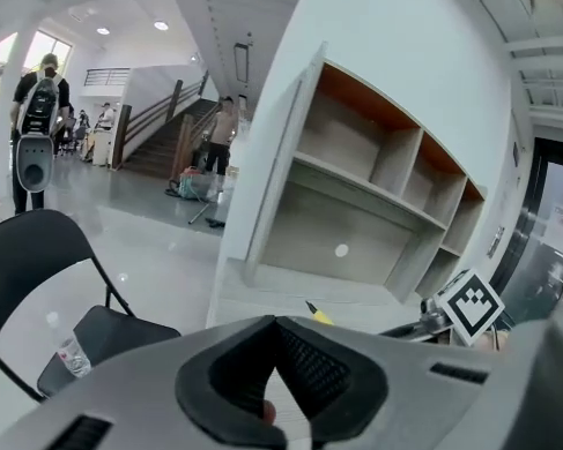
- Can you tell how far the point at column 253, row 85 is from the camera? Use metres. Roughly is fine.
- Approximately 3.38 m.
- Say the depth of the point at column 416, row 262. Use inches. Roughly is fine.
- 23 in, roughly.
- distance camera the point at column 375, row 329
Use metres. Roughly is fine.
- It's 0.41 m away.
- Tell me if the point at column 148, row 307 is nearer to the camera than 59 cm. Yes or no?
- No.
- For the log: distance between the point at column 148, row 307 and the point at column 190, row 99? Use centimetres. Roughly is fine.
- My estimate is 615 cm.
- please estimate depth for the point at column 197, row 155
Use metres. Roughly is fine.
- I'd estimate 3.65 m.
